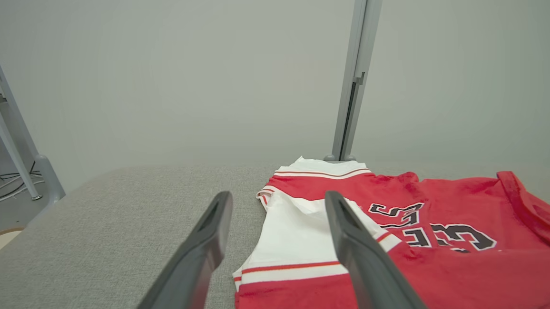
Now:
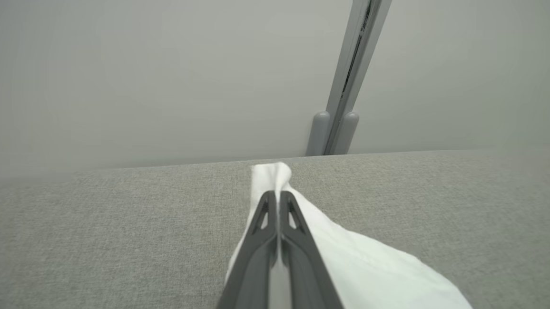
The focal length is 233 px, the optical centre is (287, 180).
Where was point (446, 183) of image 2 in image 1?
[403, 166]
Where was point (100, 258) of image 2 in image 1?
[244, 176]
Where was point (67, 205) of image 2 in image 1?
[224, 166]
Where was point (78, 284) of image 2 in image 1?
[238, 181]
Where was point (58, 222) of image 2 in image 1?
[223, 169]
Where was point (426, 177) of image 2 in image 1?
[392, 165]
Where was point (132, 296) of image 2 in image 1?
[259, 184]
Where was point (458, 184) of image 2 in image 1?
[410, 167]
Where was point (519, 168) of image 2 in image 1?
[459, 166]
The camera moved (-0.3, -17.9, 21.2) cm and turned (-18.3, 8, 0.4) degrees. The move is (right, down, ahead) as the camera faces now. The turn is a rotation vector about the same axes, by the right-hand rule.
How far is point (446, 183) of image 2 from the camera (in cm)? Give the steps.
Same point in image 1: (403, 166)
Lens distortion: small
Without the rotation = (403, 166) rotated by (18.3, -8, -0.4) degrees = (371, 90)
Shift in y = 90 - 183 = -93 px
Pixels from centre = 90 - 180 = -90 px
Depth = (focal length · move down - pixels from centre · move ahead) / shift = (233 · (-17.9) - (-90) · 21.2) / (-93) = (-4170.7 - (-1908)) / (-93) = -2262.7 / (-93) = 24.3 cm
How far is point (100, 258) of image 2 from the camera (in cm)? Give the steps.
Same point in image 1: (244, 176)
Lens distortion: too large to triangulate
Depth by eye ≈ 14.8 cm
